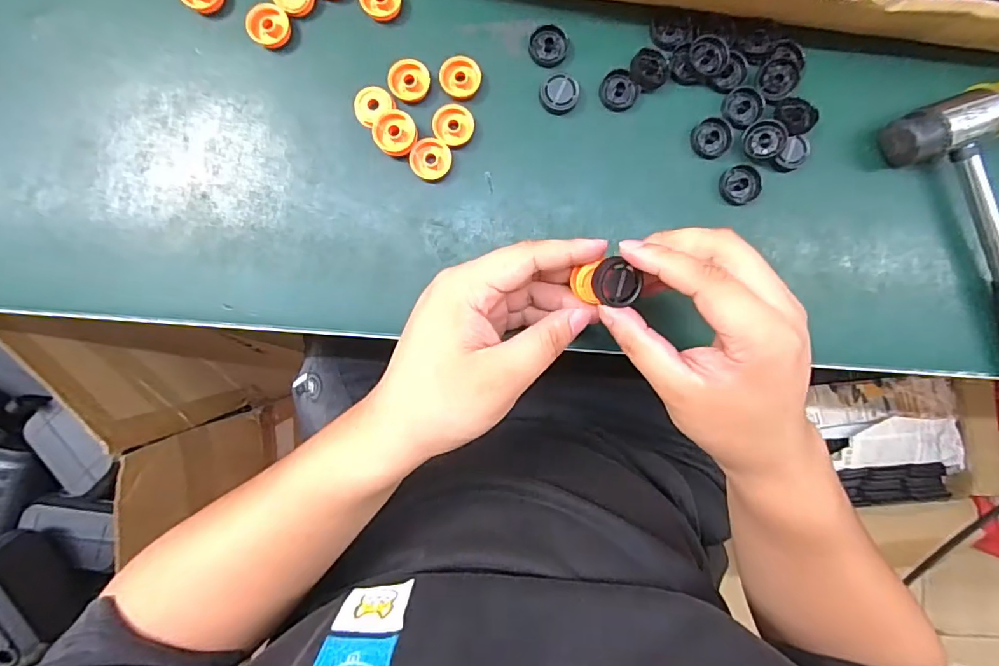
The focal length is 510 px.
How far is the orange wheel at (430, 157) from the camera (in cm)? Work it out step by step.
Edges: (429, 137), (429, 182)
Real size ≈ 2.9 cm
Apparent size = 182 - 137 = 45 px
Depth = focal length × real size / apparent size = 510 × 2.9 / 45 = 32.9 cm
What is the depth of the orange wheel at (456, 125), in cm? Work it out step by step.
Edges: (453, 103), (453, 148)
Real size ≈ 2.9 cm
Apparent size = 148 - 103 = 45 px
Depth = focal length × real size / apparent size = 510 × 2.9 / 45 = 32.9 cm
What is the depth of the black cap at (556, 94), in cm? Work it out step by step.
Edges: (559, 73), (559, 115)
Real size ≈ 2.7 cm
Apparent size = 115 - 73 = 42 px
Depth = focal length × real size / apparent size = 510 × 2.7 / 42 = 32.8 cm
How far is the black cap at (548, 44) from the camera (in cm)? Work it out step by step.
Edges: (548, 24), (548, 68)
Real size ≈ 2.9 cm
Apparent size = 68 - 24 = 44 px
Depth = focal length × real size / apparent size = 510 × 2.9 / 44 = 33.6 cm
